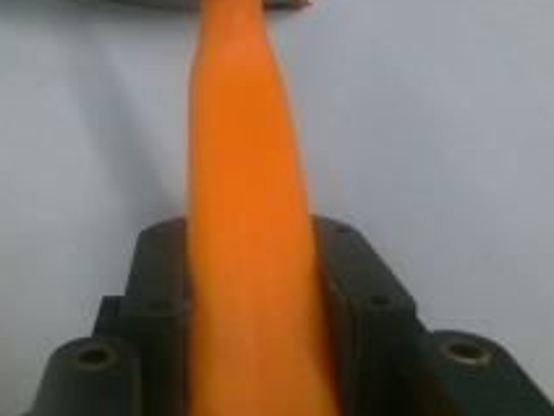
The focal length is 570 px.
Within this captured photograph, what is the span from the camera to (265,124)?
111 millimetres

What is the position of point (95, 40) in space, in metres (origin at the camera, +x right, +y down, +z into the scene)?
(-0.076, -0.070, 0.233)

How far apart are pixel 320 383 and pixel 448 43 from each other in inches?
9.32

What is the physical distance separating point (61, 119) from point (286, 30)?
0.11 metres

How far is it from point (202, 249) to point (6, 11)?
198 mm

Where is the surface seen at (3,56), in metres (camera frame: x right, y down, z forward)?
(-0.109, -0.061, 0.215)

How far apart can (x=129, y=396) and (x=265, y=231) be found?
0.127 feet

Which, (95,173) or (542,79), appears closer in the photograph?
(95,173)

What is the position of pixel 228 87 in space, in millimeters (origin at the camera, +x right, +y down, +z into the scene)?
(-10, -25, 118)

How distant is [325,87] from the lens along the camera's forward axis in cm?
24.1

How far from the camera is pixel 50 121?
19.7cm

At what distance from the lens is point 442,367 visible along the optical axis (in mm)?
69

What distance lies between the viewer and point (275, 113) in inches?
4.58

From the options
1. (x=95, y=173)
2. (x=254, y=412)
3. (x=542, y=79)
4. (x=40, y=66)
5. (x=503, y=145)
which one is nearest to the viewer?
(x=254, y=412)

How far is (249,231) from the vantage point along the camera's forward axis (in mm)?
93

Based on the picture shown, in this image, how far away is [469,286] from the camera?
0.19 m

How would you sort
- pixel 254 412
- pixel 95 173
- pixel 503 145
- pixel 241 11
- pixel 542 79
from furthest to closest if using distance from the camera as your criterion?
pixel 542 79 > pixel 503 145 > pixel 95 173 > pixel 241 11 > pixel 254 412

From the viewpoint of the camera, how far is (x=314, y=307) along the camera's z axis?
8.7 centimetres

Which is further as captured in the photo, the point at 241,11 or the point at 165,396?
the point at 241,11

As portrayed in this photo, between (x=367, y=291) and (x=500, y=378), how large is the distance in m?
0.02

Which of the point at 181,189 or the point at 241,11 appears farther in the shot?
the point at 181,189

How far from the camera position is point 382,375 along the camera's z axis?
0.259 ft
